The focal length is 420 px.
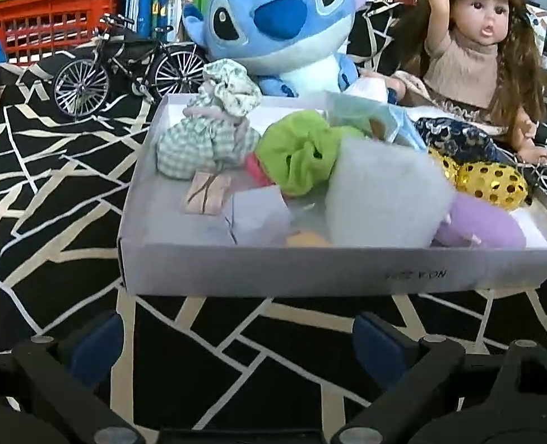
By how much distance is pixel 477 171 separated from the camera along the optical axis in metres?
0.264

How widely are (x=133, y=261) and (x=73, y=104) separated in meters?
0.275

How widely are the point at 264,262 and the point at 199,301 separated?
0.039m

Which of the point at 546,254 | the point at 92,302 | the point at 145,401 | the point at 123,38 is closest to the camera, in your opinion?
the point at 145,401

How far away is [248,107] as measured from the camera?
0.288 meters

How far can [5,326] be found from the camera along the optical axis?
0.167 meters

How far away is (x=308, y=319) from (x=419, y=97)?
1.169ft

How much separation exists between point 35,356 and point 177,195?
203 mm

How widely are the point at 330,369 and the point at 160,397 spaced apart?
0.247 feet

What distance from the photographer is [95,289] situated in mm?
198

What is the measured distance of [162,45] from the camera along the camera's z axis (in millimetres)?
397

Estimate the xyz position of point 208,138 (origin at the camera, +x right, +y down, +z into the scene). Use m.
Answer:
(-0.046, -0.059, 0.289)

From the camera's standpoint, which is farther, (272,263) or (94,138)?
(94,138)

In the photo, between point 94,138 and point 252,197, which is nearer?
point 252,197

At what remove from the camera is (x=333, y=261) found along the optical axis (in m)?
0.200

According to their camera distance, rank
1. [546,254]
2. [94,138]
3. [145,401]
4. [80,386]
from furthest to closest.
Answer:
[94,138] > [546,254] > [145,401] > [80,386]

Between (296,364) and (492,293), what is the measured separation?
0.437 feet

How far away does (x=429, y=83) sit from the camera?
1.496ft

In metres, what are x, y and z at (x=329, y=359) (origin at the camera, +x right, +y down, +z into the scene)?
(0.026, 0.063, 0.184)

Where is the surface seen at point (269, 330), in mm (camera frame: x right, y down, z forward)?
(-1, 51, 194)

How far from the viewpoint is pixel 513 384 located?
71 millimetres

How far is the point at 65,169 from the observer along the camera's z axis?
291mm

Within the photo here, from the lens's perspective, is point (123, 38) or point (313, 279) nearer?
point (313, 279)
